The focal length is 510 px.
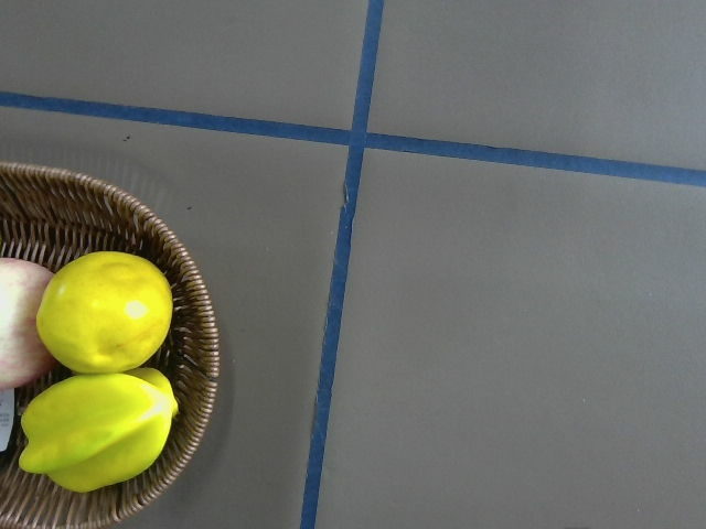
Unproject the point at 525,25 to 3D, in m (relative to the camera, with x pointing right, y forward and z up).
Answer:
(0.110, 0.329, 0.153)

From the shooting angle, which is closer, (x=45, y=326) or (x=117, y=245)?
(x=45, y=326)

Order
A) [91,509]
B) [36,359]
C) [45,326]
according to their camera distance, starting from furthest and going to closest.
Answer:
[91,509], [36,359], [45,326]

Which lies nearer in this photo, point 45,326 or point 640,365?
point 45,326

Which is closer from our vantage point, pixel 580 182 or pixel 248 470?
pixel 580 182

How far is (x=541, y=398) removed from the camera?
0.339 m

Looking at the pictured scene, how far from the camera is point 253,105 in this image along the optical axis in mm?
344

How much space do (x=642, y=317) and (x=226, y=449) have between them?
293 mm

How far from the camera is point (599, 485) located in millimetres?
338

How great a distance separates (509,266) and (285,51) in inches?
8.14

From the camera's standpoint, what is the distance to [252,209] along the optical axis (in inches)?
13.67

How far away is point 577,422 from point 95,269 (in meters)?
0.316

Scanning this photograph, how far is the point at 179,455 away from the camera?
1.034 feet

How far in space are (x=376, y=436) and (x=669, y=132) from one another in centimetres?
27.6

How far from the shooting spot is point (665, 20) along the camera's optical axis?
0.322m

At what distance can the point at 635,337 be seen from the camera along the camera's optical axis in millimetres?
333

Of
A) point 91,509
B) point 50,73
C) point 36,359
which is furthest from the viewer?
point 50,73

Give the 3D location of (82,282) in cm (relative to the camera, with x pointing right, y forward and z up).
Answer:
(-15.1, 28.4, -1.1)

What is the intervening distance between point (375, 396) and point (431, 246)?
109mm

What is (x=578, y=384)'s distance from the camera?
337 mm

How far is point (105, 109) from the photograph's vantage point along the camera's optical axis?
352 millimetres

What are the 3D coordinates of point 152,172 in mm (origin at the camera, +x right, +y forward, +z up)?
(-139, 351, 62)

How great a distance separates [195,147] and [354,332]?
166 millimetres
